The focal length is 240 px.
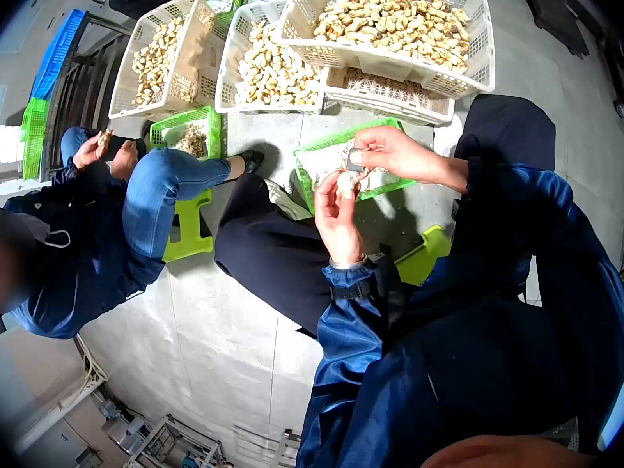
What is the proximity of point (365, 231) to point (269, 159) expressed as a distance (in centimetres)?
41.9

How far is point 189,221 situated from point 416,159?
0.779 metres

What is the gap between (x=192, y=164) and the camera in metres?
0.461

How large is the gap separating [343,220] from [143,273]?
57.4cm

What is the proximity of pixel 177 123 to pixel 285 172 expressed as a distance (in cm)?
52.2

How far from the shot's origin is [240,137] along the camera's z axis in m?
0.814

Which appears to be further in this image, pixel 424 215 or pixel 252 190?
pixel 424 215

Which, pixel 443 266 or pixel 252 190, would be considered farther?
pixel 252 190

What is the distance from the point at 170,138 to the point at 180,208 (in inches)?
14.91

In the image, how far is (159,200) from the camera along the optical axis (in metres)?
0.413

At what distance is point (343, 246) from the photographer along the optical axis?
1.111 feet

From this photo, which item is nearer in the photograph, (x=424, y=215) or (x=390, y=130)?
(x=390, y=130)

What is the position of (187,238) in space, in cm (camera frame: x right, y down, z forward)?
(-44.8, 1.6, 78.2)

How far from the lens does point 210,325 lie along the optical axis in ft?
3.375

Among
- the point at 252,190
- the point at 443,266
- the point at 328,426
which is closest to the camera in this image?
the point at 328,426

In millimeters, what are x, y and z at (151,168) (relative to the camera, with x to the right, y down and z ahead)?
(-314, -128, 381)

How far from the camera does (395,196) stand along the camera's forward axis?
0.772 meters

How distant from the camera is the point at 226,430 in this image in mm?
1263

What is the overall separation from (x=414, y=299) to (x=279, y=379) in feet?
3.151

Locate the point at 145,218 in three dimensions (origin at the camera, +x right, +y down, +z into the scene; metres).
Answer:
(-0.357, -0.033, 0.427)

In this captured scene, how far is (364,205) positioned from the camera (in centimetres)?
79.4

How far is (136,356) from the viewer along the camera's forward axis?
4.046 feet

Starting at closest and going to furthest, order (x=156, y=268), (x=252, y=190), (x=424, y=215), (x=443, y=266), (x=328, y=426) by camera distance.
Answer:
(x=328, y=426) < (x=443, y=266) < (x=252, y=190) < (x=156, y=268) < (x=424, y=215)
